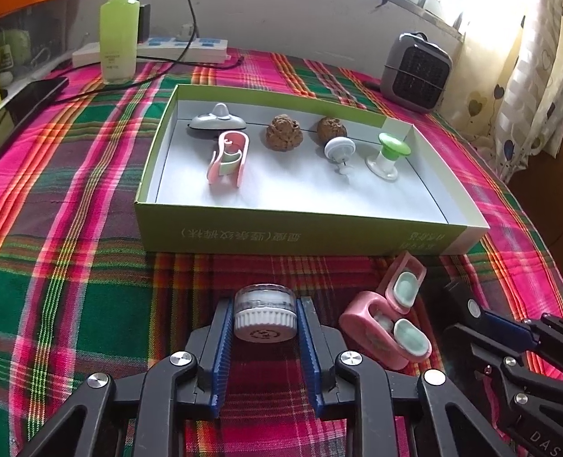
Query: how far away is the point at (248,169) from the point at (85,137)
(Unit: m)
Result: 0.147 meters
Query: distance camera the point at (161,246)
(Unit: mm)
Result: 132 millimeters
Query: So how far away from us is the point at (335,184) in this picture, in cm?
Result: 21.2 centimeters
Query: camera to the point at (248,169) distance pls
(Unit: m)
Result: 0.197 meters
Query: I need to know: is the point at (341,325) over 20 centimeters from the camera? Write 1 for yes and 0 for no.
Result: 0
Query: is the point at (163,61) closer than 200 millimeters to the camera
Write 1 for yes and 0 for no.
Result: 0
